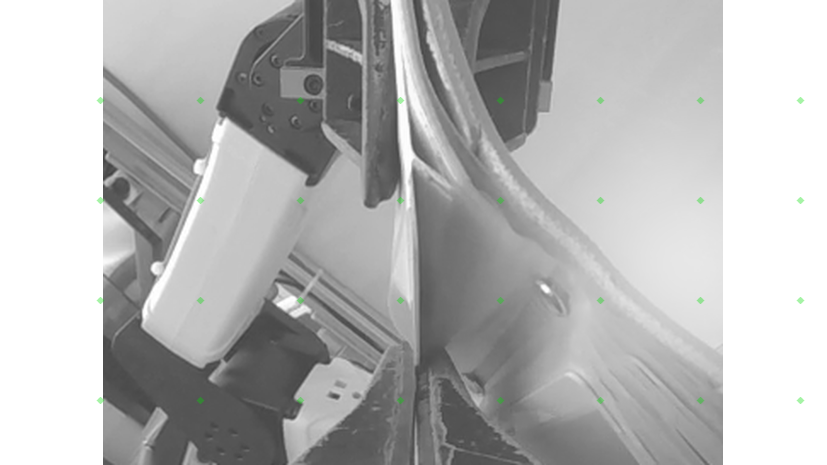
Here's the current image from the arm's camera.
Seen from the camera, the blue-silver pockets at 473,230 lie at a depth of 0.124 meters.
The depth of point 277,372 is 0.463 meters.
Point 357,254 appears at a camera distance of 0.785 meters.
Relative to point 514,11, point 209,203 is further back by 0.182 meters.
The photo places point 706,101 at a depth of 0.617 meters.
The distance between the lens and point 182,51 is 0.740 meters.
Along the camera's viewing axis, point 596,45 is 0.620 meters out.
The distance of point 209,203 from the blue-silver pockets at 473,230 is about 0.281 meters.
